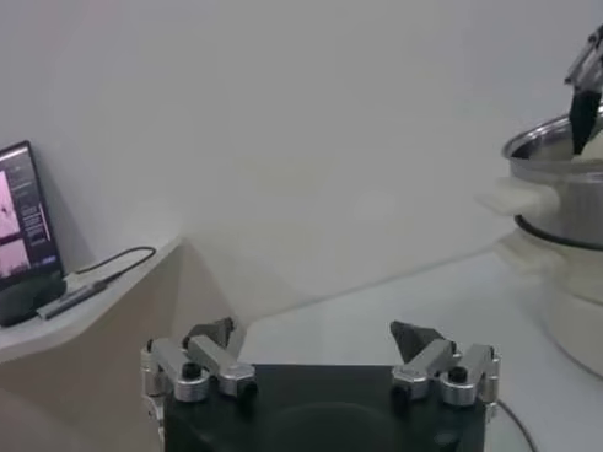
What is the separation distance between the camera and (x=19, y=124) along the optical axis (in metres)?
0.714

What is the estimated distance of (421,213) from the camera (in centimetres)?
70.2

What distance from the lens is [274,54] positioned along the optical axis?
656 millimetres

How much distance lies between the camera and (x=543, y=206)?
1.119 ft

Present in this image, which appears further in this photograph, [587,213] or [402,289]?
[402,289]

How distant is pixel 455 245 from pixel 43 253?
2.393 ft

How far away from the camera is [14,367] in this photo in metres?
0.838

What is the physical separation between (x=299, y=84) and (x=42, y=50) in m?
0.443

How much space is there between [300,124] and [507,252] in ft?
1.297

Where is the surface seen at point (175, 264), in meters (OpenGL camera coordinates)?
(-0.238, -0.073, -0.758)

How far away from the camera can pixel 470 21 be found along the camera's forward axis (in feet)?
2.041

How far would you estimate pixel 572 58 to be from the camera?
624mm

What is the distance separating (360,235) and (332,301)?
0.130 m

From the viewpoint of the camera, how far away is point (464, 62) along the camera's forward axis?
0.638 m

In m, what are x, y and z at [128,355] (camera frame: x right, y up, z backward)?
(-0.352, -0.263, -0.811)

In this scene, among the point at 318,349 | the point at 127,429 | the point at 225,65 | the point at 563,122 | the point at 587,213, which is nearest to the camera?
the point at 587,213

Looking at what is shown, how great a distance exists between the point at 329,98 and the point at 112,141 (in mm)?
389

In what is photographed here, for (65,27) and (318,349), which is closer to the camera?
(318,349)

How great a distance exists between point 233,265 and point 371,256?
0.830 ft

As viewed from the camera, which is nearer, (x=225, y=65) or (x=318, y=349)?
(x=318, y=349)

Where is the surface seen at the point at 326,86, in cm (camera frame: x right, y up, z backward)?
(4.0, 22.8, -66.3)

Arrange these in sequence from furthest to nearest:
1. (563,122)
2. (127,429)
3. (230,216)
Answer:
(127,429)
(230,216)
(563,122)

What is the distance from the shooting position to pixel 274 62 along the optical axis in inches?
25.94
